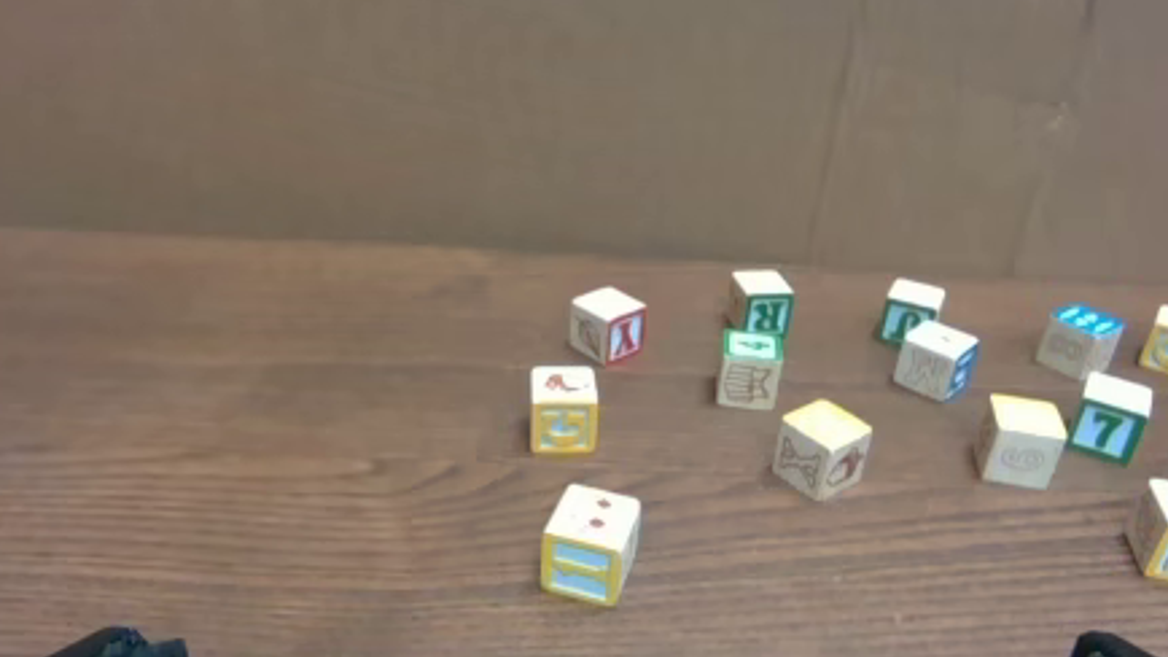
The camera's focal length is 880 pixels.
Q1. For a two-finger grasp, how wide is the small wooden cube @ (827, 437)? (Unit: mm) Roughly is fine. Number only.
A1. 44

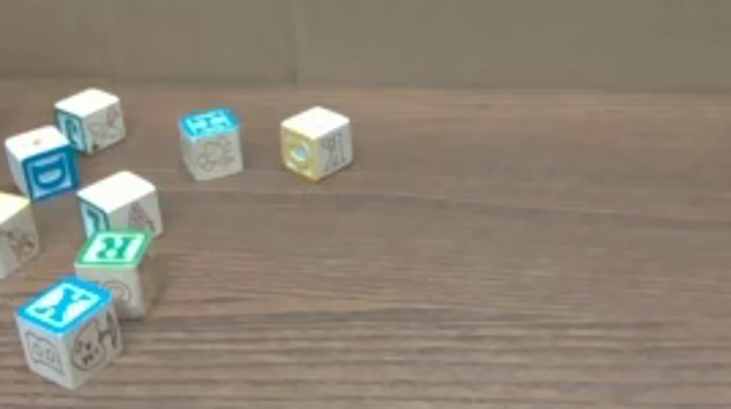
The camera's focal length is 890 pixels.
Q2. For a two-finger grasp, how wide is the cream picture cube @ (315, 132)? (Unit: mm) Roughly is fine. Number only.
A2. 44

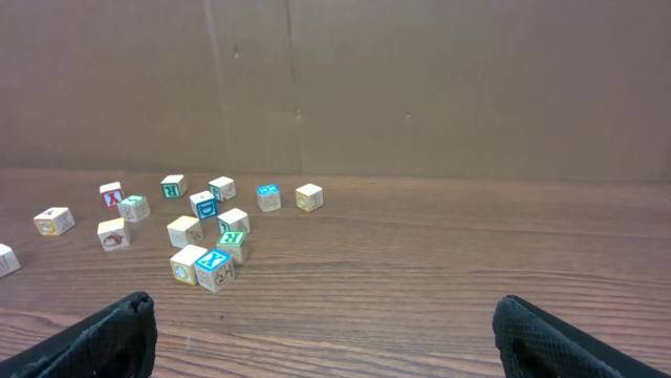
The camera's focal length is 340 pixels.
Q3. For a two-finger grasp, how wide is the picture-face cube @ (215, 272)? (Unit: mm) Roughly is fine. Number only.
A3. 45

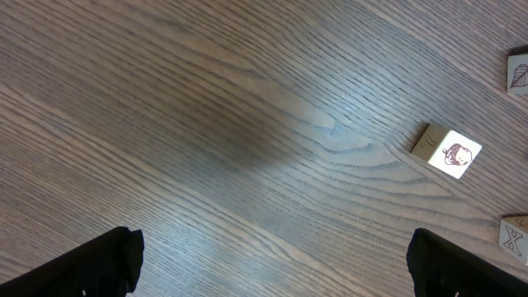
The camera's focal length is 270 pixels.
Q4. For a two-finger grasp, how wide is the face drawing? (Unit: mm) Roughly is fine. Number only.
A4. 20

